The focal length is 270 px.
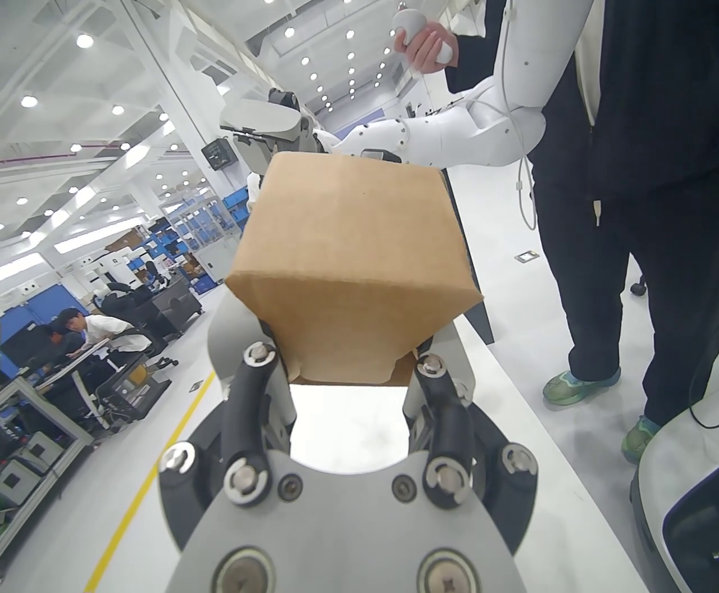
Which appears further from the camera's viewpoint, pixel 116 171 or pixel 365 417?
pixel 116 171

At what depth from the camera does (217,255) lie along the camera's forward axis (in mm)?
5602

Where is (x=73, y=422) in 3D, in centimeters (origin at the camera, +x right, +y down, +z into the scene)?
(-256.7, 112.5, 228.6)

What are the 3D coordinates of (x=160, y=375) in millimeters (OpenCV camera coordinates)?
(-2094, 832, 2877)

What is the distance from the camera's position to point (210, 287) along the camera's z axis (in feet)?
19.506

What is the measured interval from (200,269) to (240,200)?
183.0 cm

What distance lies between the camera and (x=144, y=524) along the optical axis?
4.495ft

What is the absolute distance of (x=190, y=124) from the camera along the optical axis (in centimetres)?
587.4

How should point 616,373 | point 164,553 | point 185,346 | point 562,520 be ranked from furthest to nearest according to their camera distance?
point 185,346
point 164,553
point 616,373
point 562,520

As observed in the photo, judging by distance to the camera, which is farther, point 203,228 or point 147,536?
point 203,228

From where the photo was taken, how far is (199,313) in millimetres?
4501

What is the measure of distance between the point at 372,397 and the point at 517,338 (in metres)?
1.125

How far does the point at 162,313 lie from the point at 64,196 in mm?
5087

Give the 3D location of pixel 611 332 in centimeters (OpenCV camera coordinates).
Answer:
(79.7, 9.7, 77.7)

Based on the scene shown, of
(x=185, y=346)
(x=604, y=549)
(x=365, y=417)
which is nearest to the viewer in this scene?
(x=604, y=549)

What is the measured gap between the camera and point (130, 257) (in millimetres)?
4218

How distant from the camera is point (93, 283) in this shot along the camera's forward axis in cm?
358.3

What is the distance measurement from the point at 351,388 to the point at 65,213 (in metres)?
8.389

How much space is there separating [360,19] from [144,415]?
877.2 cm

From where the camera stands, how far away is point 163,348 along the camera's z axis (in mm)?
3711

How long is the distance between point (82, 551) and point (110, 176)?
24.415 feet

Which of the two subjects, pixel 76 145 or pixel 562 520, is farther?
pixel 76 145

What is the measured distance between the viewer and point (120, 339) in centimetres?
271.2
